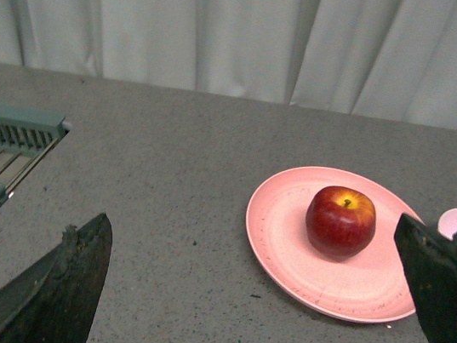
Prompt: For the slowest grab of the apple, should the gripper parked at the left or right edge of the picture be used?
Response: left

Prompt: Should someone who says the apple appears right of the gripper in the wrist camera view be corrected?
Response: no

Prompt: In an unaltered print of this photo, which half, left or right, should you tell a friend to check for the part of the plate at (363,288)?
Response: right

Prompt: In the picture, is moving to the plate at (363,288) from the centre a move away from or towards the left edge?
Response: away from

